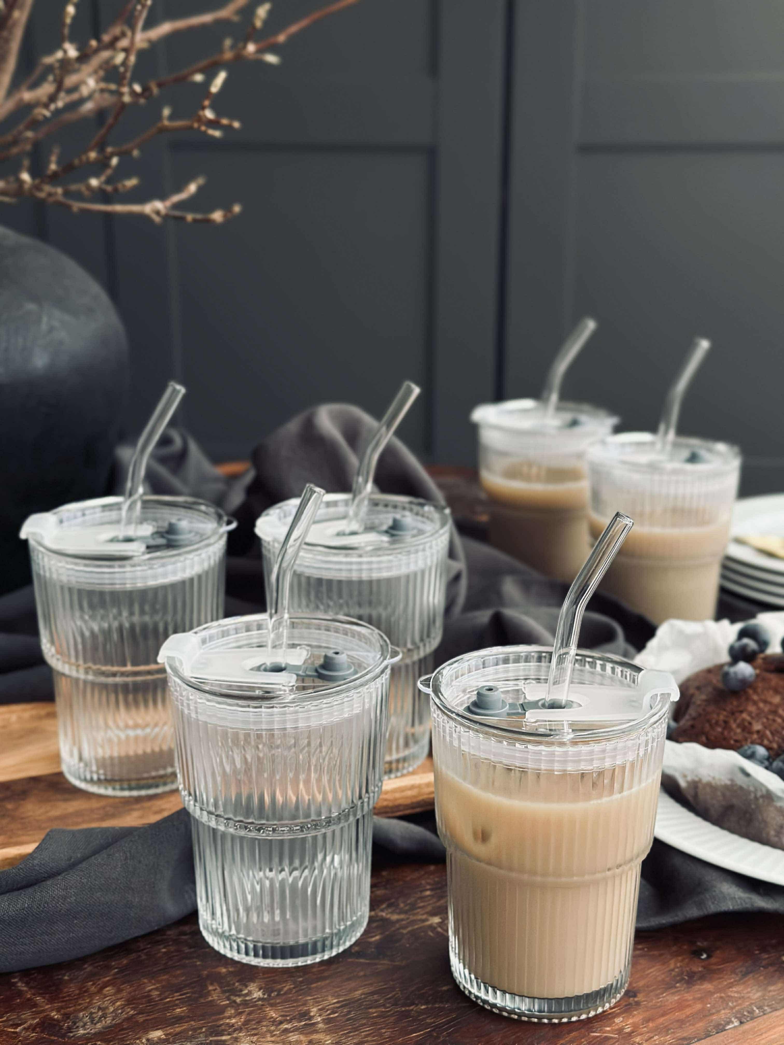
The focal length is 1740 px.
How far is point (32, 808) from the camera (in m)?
0.792
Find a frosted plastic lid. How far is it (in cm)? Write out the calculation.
Position in the image: (525, 690)
Edge pixels: (420, 686), (673, 700)
Apparent size = sqrt((673 - 420)**2 + (700 - 686)**2) = 253 px
Actual size ~ 9.7 cm
Distance = focal length * actual size / apparent size = 1740 * 9.7 / 253 = 66.7 cm
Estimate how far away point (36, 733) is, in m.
0.870
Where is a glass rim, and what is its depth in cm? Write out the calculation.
Position in the image: (538, 736)
Edge pixels: (430, 692), (666, 713)
Apparent size = sqrt((666 - 430)**2 + (713 - 692)**2) = 237 px
Actual size ~ 8.6 cm
Distance = focal length * actual size / apparent size = 1740 * 8.6 / 237 = 63.1 cm
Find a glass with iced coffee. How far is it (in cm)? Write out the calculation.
Position in the image: (546, 811)
Edge pixels: (533, 1016), (617, 518)
Apparent size = sqrt((617 - 533)**2 + (1016 - 518)**2) = 505 px
Actual size ~ 19.0 cm
Distance = focal length * actual size / apparent size = 1740 * 19.0 / 505 = 65.5 cm
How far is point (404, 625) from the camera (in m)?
0.825
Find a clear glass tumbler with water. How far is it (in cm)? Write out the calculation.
Position in the image: (279, 781)
Edge pixels: (282, 962), (288, 618)
Apparent size = sqrt((288 - 282)**2 + (962 - 618)**2) = 344 px
Actual size ~ 13.7 cm
Distance = focal length * actual size / apparent size = 1740 * 13.7 / 344 = 69.3 cm
